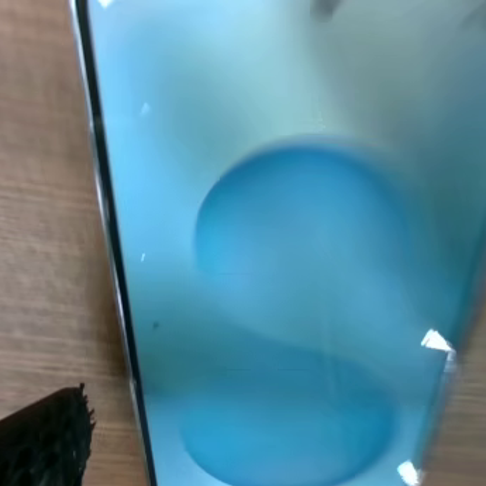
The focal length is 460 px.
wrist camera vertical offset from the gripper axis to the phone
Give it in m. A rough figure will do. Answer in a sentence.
It's 0.06 m up.

